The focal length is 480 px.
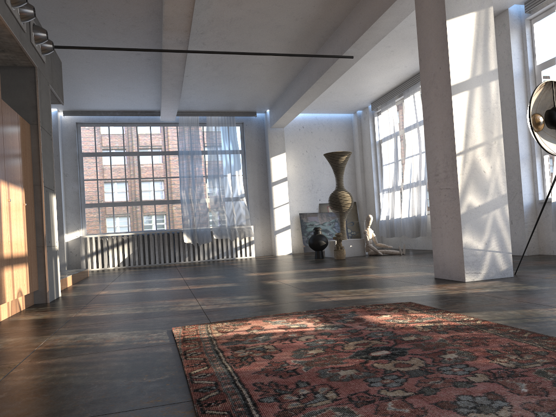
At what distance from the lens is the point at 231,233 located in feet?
40.3

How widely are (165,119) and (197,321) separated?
9738 mm

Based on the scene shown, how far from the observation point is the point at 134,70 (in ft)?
30.9

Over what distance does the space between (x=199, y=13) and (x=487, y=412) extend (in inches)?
278

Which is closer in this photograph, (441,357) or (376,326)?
(441,357)

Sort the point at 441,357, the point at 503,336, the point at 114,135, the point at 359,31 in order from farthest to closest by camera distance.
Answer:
the point at 114,135
the point at 359,31
the point at 503,336
the point at 441,357

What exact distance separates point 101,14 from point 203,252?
22.3 ft

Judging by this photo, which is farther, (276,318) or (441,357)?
(276,318)

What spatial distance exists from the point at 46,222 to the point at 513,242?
6864 mm

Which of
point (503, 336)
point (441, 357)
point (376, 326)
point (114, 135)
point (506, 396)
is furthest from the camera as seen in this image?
point (114, 135)

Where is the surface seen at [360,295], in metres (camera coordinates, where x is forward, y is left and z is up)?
(4.40, -0.57, -0.70)

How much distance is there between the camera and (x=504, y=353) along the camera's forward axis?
2.19m

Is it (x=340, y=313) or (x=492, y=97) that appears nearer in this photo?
(x=340, y=313)

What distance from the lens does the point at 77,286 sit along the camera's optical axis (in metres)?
7.42

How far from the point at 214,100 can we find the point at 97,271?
4941 mm

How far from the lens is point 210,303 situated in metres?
4.56

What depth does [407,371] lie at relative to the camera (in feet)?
6.60

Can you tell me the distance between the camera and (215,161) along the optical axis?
507 inches

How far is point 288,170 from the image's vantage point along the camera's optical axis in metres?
13.7

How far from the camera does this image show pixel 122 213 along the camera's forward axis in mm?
12380

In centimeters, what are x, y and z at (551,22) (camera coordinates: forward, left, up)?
(734, -386, 300)

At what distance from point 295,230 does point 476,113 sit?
29.5 feet

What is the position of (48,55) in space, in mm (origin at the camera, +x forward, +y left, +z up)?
(6192, 3227, 2104)
